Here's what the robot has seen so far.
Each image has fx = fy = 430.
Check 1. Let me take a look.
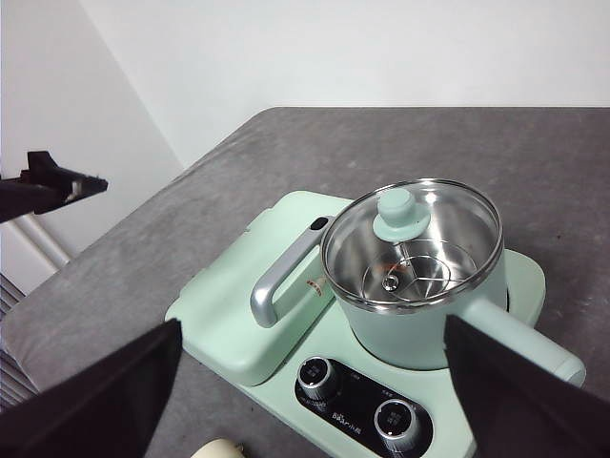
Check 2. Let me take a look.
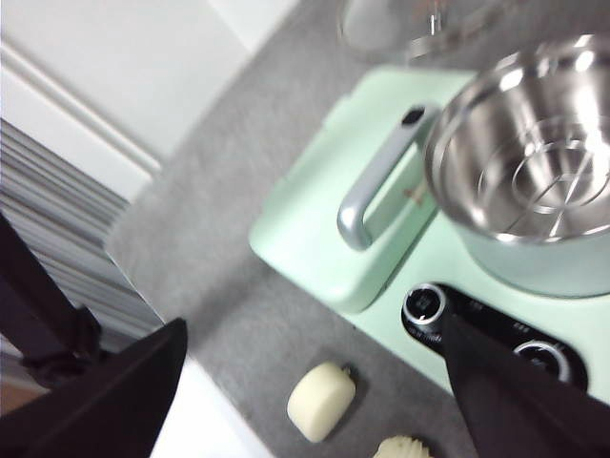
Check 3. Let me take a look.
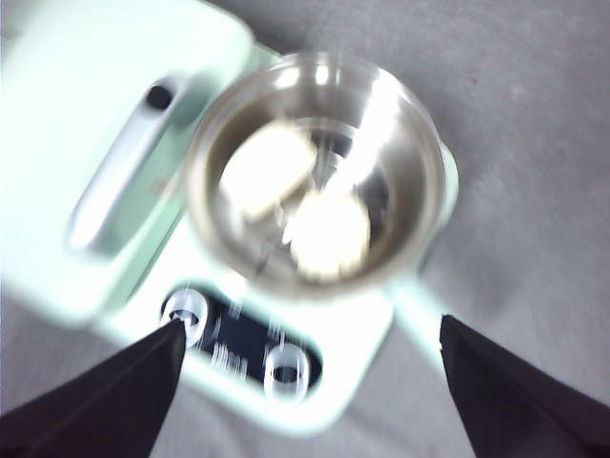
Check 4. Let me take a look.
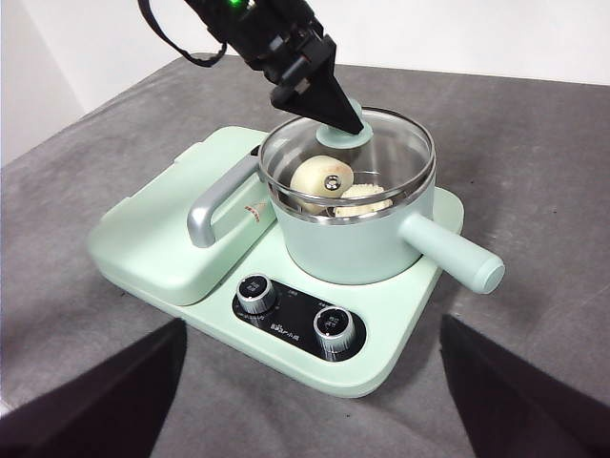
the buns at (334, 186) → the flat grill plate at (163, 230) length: 18.6 cm
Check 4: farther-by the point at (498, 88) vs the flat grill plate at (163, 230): 25.6 cm
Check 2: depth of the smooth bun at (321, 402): 37.0 cm
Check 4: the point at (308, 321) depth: 37.7 cm
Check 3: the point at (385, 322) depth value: 32.4 cm
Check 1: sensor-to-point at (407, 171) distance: 69.9 cm
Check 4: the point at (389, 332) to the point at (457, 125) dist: 41.1 cm
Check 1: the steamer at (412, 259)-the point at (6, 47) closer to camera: the steamer at (412, 259)
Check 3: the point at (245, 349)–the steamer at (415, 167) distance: 18.0 cm
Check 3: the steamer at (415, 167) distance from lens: 25.4 cm
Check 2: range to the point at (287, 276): 41.0 cm
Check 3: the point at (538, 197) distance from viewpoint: 38.3 cm
